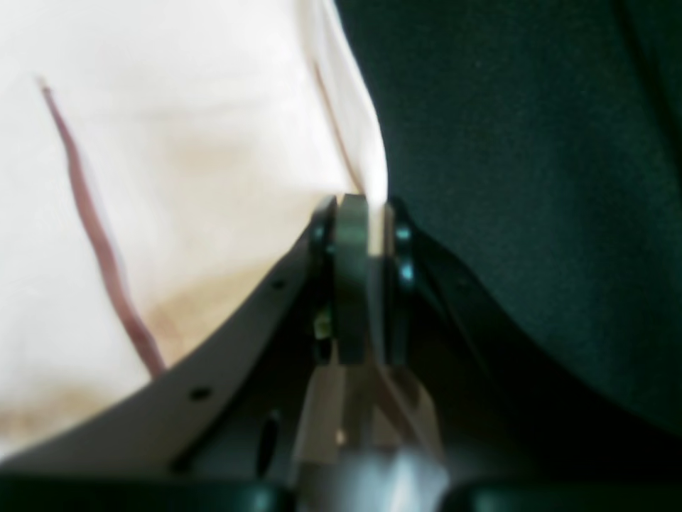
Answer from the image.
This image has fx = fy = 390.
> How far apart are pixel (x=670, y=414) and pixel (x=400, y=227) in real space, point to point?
11.0 centimetres
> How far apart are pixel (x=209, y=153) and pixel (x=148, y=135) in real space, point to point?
1.8 centimetres
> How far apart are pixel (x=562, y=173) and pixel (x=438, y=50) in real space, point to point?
5.1 centimetres
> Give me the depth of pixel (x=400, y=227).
9.2 centimetres
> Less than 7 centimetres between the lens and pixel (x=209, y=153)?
No
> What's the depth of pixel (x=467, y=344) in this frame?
6.4 centimetres
